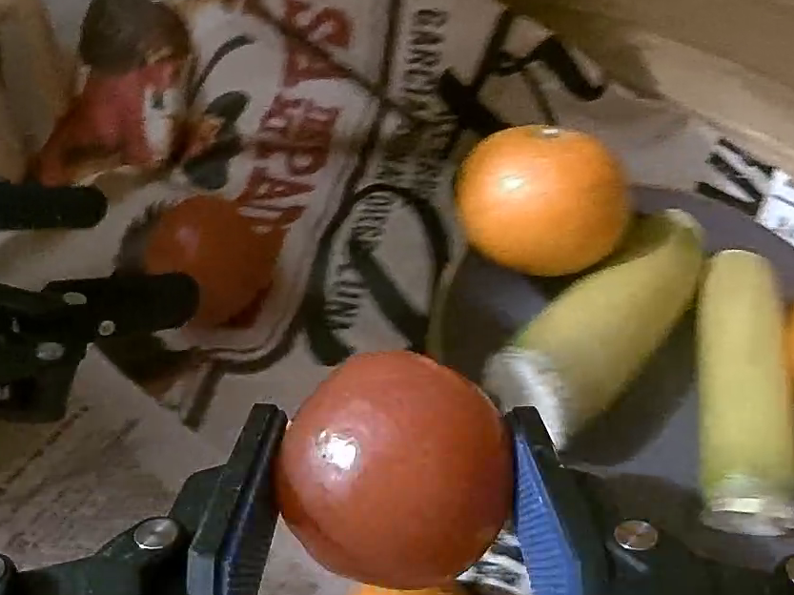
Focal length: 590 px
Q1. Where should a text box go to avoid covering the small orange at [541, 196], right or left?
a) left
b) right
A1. a

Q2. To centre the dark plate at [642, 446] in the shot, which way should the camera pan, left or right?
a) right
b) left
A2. a

